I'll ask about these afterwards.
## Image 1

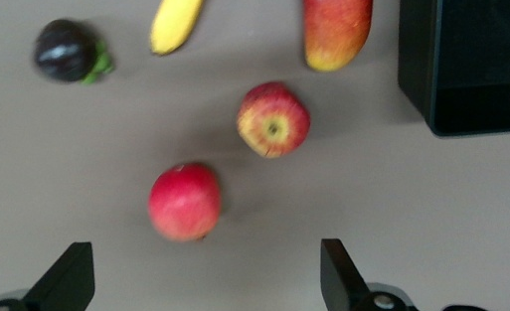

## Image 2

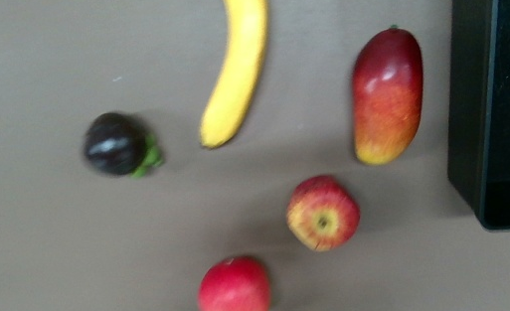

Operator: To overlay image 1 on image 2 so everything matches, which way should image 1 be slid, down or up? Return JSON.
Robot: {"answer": "down"}
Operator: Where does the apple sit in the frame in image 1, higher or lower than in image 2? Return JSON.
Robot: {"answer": "higher"}
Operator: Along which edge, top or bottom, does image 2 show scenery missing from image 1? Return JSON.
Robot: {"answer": "top"}
